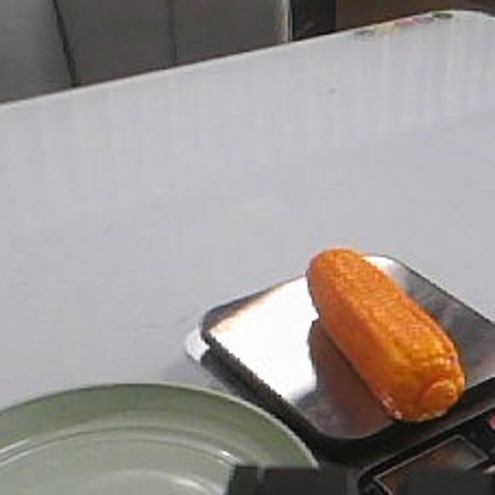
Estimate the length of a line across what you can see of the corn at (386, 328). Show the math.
Real size ≈ 4.4 cm
Edge pixels: (346, 360), (417, 305)
Apparent size = √((417 − 346)² + (360 − 305)²) = 90 px
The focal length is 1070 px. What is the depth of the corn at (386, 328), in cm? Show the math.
Depth = focal length × real size / apparent size = 1070 × 4.4 / 90 = 52.3 cm
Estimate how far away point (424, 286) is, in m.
0.625
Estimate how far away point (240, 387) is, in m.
0.557
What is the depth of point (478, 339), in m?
0.578
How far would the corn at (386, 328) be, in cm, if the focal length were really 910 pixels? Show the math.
Depth = focal length × real size / apparent size = 910 × 4.4 / 90 = 44.5 cm
